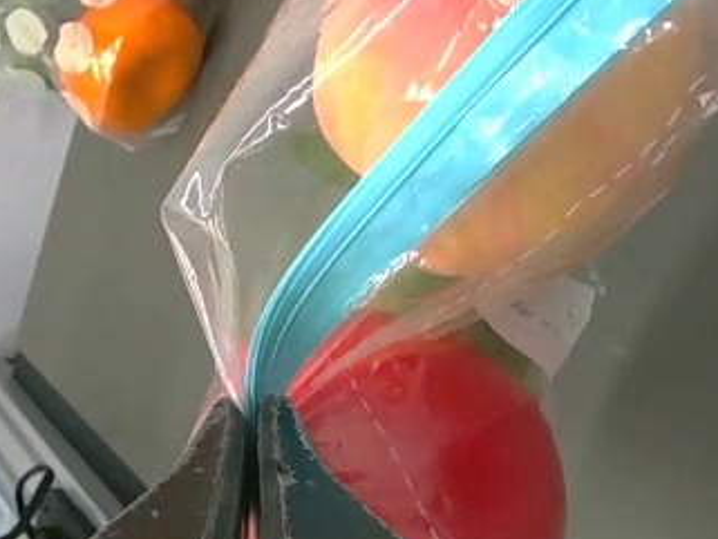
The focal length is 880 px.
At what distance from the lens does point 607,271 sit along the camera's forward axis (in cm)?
31.6

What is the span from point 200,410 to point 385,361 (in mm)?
333

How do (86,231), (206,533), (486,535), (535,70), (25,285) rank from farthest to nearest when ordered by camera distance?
1. (25,285)
2. (86,231)
3. (486,535)
4. (535,70)
5. (206,533)

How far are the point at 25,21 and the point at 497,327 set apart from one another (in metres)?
0.422

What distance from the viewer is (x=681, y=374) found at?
0.957 ft

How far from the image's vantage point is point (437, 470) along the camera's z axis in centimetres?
16.2

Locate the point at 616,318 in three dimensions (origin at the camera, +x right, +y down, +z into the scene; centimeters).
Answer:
(8.8, 1.7, 31.2)

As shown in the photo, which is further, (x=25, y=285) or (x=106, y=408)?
(x=25, y=285)

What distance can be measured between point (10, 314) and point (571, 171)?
691 mm

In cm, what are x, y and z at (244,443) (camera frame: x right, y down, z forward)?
(-1.6, 2.4, 11.8)

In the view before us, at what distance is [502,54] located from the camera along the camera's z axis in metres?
0.129

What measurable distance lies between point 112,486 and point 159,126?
227 mm

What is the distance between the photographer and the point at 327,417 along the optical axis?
0.156 metres

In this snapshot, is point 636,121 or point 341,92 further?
point 341,92

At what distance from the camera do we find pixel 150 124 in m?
0.523

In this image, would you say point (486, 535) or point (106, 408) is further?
point (106, 408)

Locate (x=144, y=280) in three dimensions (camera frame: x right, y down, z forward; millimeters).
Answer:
(-136, 7, 546)

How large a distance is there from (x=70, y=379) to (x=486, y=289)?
1.640 ft

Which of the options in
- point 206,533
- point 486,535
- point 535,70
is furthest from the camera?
point 486,535

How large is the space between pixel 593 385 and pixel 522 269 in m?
0.172

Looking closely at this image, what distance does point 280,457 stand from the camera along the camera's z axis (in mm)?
110

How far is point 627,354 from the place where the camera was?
30.7cm

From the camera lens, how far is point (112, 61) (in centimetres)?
48.2
